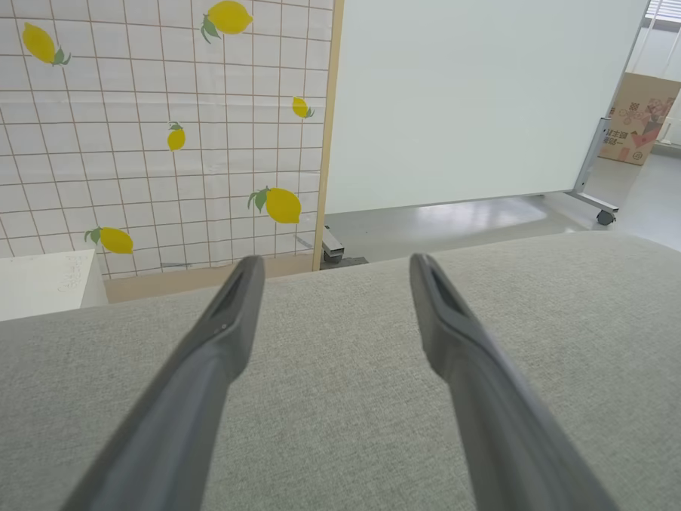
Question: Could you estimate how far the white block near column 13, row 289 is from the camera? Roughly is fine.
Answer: ~56 centimeters

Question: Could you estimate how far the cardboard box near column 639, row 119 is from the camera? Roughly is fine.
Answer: ~219 centimeters

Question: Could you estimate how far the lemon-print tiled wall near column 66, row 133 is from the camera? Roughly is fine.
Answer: ~56 centimeters

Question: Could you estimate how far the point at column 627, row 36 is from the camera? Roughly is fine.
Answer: ~122 centimeters

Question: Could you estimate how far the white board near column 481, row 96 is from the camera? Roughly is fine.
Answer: ~110 centimeters

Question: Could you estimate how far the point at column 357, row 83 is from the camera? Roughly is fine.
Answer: ~91 centimeters

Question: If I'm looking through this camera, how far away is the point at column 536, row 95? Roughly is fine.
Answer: ~119 centimeters

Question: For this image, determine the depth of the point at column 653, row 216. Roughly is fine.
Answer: ~162 centimeters

